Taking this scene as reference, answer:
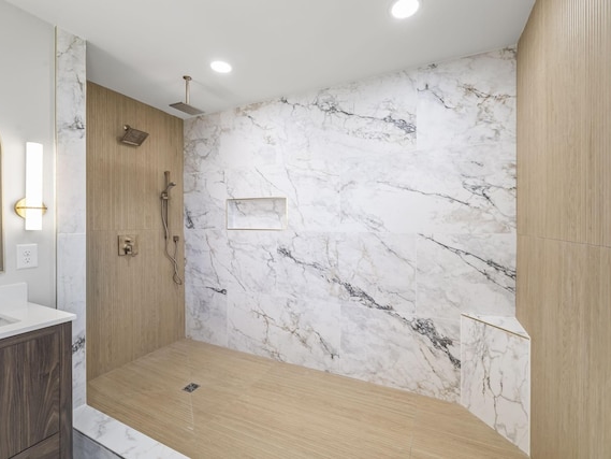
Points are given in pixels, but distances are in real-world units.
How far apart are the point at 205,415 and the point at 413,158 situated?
231 cm

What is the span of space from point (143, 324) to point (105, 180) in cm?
137

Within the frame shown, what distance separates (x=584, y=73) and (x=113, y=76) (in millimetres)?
2871

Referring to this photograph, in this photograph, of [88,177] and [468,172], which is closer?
[468,172]

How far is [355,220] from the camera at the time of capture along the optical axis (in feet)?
7.36

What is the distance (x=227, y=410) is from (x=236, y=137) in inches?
91.9

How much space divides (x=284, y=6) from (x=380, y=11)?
53 centimetres

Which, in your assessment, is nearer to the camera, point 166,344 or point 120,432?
point 120,432

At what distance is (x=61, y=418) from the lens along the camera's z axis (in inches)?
54.4

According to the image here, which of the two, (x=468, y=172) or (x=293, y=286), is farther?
(x=293, y=286)

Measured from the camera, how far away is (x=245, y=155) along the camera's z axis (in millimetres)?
2748

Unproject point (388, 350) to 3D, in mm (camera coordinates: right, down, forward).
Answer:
(646, 940, 2131)

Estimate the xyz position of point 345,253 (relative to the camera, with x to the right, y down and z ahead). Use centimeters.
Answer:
(34, 20, 229)

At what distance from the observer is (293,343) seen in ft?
8.29

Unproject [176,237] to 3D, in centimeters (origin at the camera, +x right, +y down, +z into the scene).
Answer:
(-138, 8, 303)

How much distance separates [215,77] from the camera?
224cm

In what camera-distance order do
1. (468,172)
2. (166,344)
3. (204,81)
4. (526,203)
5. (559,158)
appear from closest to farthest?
(559,158) → (526,203) → (468,172) → (204,81) → (166,344)

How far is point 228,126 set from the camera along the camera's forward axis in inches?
112

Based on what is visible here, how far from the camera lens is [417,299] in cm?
203

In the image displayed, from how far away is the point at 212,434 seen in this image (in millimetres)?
1708

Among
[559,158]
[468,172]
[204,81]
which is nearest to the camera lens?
[559,158]

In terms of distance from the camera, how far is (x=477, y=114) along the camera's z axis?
1845mm

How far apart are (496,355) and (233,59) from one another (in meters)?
2.60
